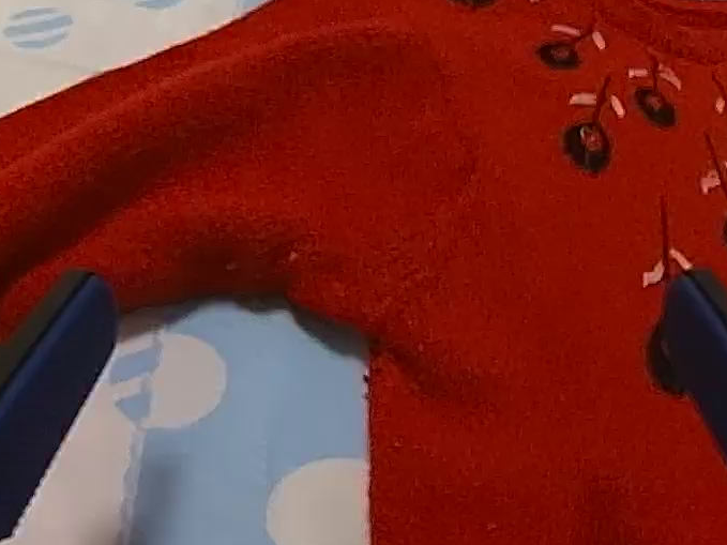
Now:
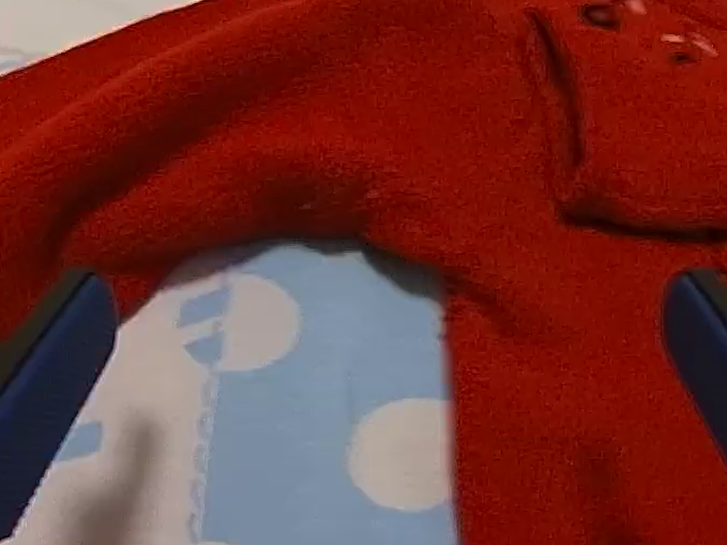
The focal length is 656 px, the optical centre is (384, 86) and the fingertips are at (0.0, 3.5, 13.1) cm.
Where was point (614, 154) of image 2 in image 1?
[564, 197]
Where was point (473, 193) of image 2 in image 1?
[403, 248]
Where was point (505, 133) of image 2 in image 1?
[444, 183]
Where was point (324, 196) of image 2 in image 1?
[247, 257]
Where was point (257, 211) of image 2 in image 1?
[182, 272]
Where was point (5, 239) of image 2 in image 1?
out of view
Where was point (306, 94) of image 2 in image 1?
[237, 152]
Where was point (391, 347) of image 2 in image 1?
[314, 405]
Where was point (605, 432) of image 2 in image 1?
[530, 490]
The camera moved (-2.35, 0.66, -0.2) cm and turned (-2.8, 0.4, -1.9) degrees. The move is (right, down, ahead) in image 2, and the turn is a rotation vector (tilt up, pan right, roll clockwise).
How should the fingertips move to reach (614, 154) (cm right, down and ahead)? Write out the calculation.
In image 1: (564, 197)
Lens distortion: too large to triangulate
Estimated depth ≈ 22.3 cm
Right of the camera ≈ 8.2 cm
Down from the camera ≈ 2.4 cm
From the fingertips = (right, down, depth) - fingertips = (8.2, 2.4, 22.3) - (0.0, 3.5, 13.1) = (8.2, -1.1, 9.2) cm
Is that point where the fingertips would close? no
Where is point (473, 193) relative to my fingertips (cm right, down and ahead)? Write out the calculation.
In image 1: (403, 248)
Lens distortion: small
Corrected for the turn = (403, 248) rotated by (2.8, -0.4, 1.9) degrees = (393, 215)
Parallax in x = 393 - 473 = -80 px
Pixels from centre = 393 - 384 = 9 px
Depth = (focal length * move right - pixels from centre * move ahead) / parallax = (656 * (-2.35) - 9 * (-0.2)) / (-80) = (-1541.6 - (-1.8)) / (-80) = -1539.8 / (-80) = 19.2 cm
Right of the camera = (x - centre x) * depth / focal length = (473 - 384) * 19.2 / 656 = 2.6 cm
Down from the camera = (y - centre y) * depth / focal length = (193 - 86) * 19.2 / 656 = 3.1 cm
From the fingertips = (right, down, depth) - fingertips = (2.6, 3.1, 19.2) - (0.0, 3.5, 13.1) = (2.6, -0.4, 6.1) cm
Is that point where the fingertips would close? no
